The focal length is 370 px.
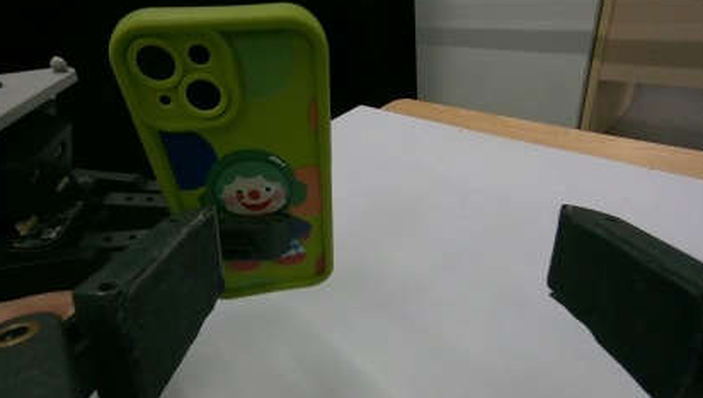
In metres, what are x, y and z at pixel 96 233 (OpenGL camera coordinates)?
(-0.116, -0.016, -0.166)

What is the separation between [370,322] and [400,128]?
326 mm

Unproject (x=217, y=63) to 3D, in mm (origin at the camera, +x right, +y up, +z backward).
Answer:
(-46, 47, -127)

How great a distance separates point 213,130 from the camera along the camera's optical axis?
0.466 feet

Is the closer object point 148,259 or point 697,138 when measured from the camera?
point 148,259

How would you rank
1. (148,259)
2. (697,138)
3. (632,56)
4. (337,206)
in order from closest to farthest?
1. (148,259)
2. (337,206)
3. (632,56)
4. (697,138)

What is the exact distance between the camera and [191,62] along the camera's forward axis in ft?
0.409

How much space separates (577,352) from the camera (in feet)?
0.740

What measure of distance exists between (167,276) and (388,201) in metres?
0.325

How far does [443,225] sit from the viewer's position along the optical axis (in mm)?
342

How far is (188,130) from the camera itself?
138mm

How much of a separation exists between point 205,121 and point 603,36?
1.459 m

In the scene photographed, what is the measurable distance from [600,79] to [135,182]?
4.933ft

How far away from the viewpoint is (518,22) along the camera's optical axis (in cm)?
133.6

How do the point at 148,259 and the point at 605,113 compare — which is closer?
the point at 148,259

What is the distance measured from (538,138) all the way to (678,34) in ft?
3.329

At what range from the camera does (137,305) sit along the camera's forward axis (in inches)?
2.37

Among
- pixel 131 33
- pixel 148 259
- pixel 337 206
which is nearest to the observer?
pixel 148 259

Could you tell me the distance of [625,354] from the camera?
2.89 inches

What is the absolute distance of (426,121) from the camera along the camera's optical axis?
0.529 meters

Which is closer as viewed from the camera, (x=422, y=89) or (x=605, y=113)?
(x=605, y=113)

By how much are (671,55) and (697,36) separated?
0.067 metres

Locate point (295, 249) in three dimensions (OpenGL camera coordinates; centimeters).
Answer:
(-2.8, -2.5, -18.5)
